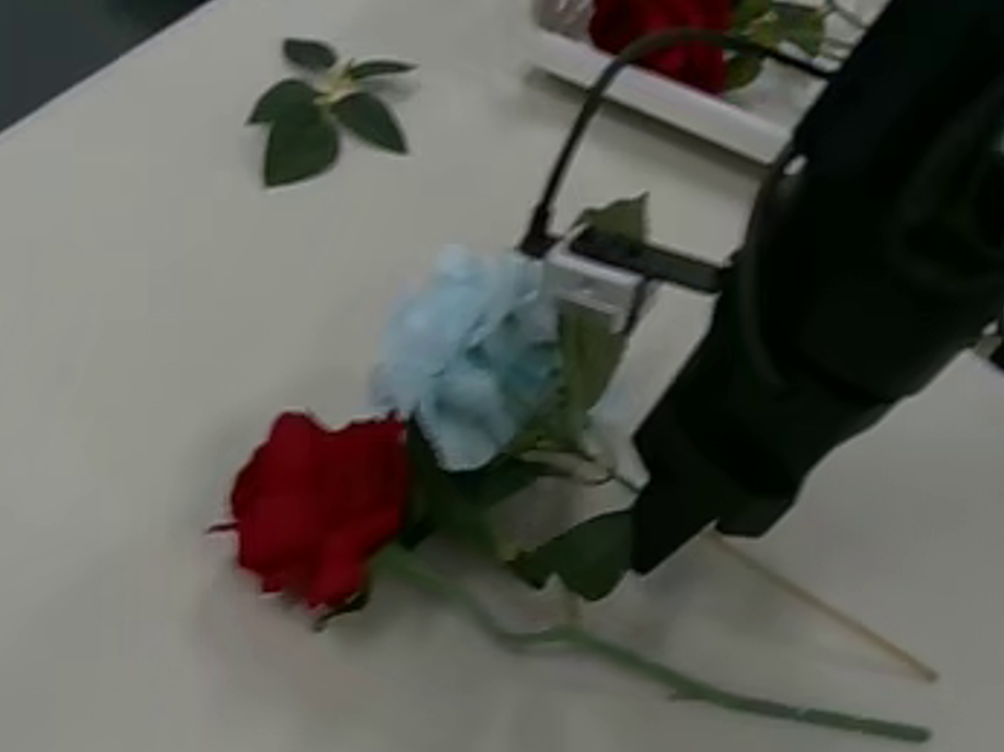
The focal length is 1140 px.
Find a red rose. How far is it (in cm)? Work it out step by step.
Pixel: (311, 512)
Edges: (312, 608), (323, 428)
Size in the image = √((323 - 312)² + (608 - 428)²) = 180 px
Physical size ≈ 6.8 cm
Distance = focal length · physical size / size in the image = 1140 · 6.8 / 180 = 43.1 cm
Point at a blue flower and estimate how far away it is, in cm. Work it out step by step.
Pixel: (471, 355)
Edges: (412, 297), (539, 408)
Size in the image = √((539 - 412)² + (408 - 297)²) = 169 px
Physical size ≈ 7.2 cm
Distance = focal length · physical size / size in the image = 1140 · 7.2 / 169 = 48.6 cm
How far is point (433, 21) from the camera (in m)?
0.801
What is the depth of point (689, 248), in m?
0.688
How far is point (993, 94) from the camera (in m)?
0.331
